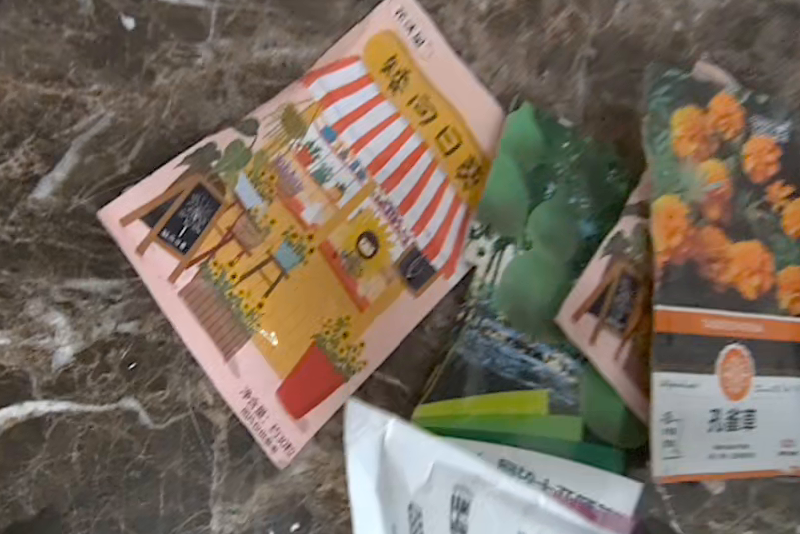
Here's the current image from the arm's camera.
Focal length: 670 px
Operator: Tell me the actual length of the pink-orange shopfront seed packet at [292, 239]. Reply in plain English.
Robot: In real life, the pink-orange shopfront seed packet at [292, 239] is about 17.1 centimetres long.
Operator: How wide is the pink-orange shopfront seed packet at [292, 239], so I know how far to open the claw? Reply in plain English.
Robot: Edge to edge, the pink-orange shopfront seed packet at [292, 239] spans 10.8 centimetres.
